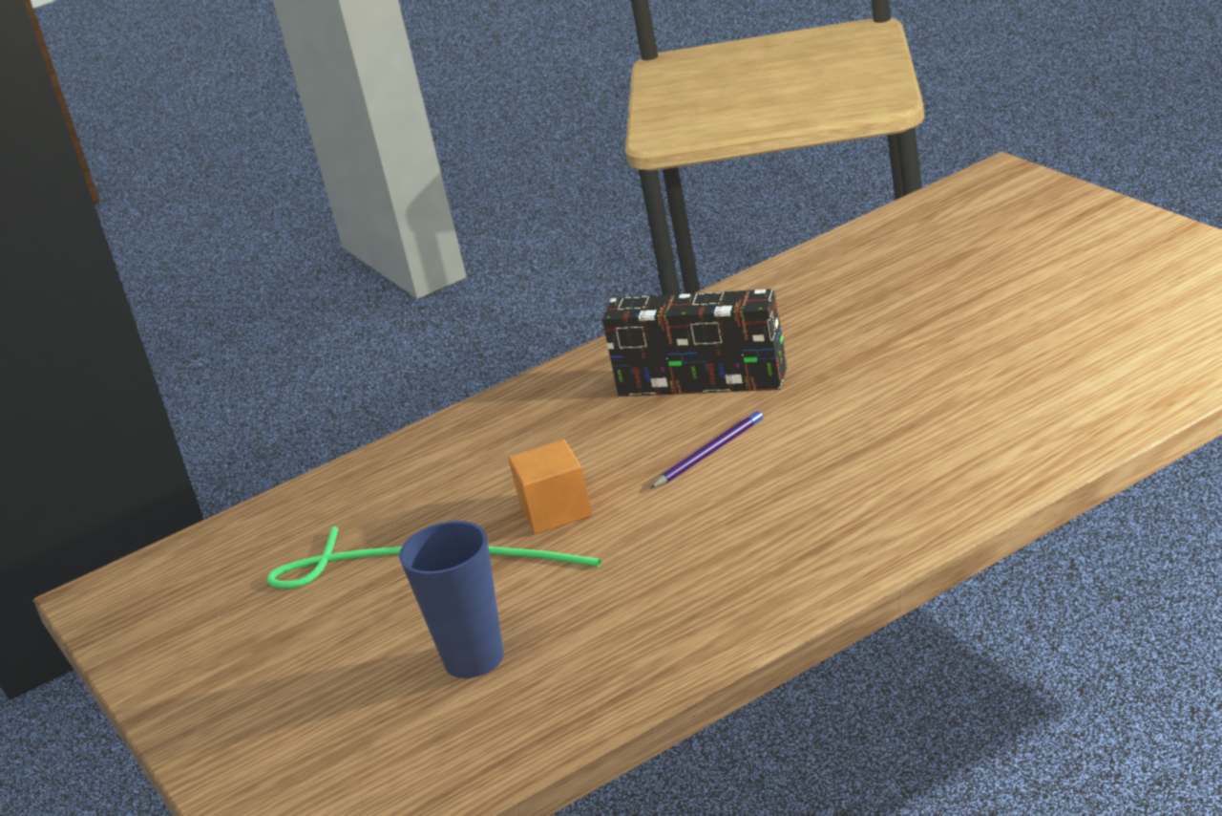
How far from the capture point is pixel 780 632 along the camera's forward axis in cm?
151.6

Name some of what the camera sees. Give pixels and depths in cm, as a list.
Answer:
- cup [455, 594]: 148.8 cm

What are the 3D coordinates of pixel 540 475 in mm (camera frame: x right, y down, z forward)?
(-61, 58, 1679)

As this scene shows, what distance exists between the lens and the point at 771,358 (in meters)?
1.819

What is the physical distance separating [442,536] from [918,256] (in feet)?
2.334

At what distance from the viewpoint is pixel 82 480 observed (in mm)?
2674

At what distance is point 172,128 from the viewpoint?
4.677 meters

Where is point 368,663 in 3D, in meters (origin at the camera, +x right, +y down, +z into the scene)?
(-0.198, 0.209, 1.580)

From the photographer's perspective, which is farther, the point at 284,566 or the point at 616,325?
the point at 616,325

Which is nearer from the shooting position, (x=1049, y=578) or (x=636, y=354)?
(x=636, y=354)

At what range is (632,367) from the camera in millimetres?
1858

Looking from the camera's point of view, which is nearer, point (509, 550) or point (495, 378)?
point (509, 550)

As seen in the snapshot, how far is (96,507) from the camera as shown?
2.700 m

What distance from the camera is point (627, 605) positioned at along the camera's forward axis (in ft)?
5.195

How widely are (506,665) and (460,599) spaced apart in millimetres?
84

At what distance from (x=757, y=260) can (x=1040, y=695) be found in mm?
1325

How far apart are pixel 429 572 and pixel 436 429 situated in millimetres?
429

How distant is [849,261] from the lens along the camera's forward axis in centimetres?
203.7
